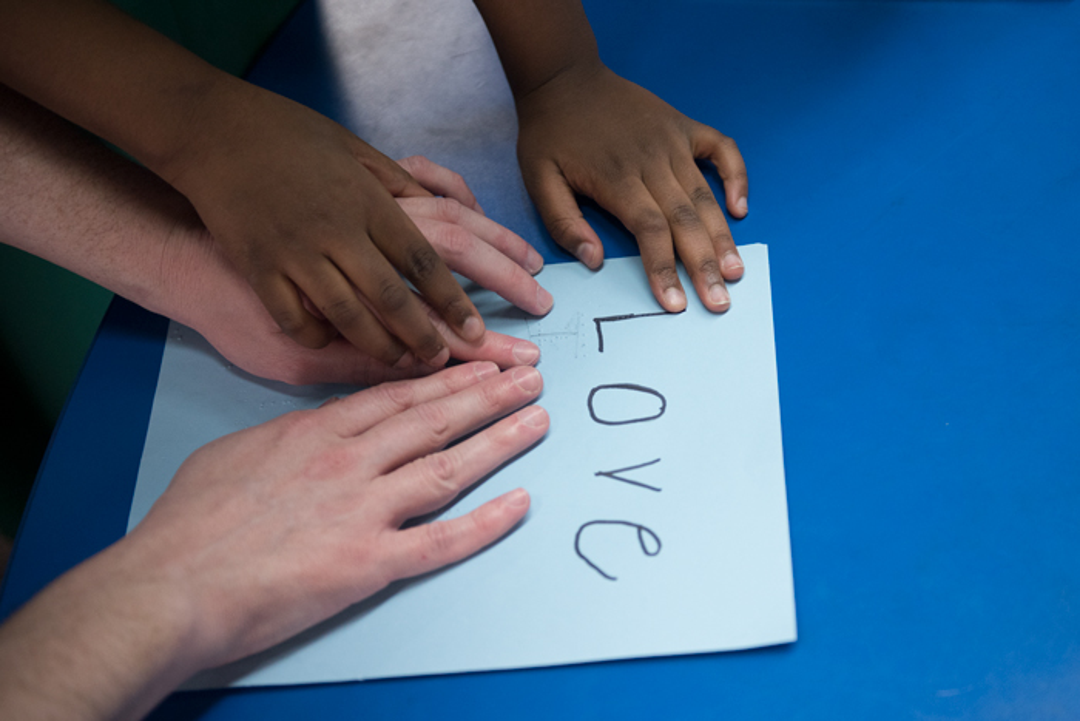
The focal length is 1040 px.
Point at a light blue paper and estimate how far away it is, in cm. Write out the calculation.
Position in the image: (537, 561)
Opposite edges: (130, 524), (783, 463)
Size in pixels = sqrt((783 - 130)^2 + (524 - 463)^2) = 656 px
True size: about 29.5 cm
Depth = focal length * true size / size in pixels = 1040 * 29.5 / 656 = 46.8 cm
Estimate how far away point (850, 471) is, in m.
0.465
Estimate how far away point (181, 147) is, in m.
0.497
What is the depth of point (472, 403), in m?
0.502
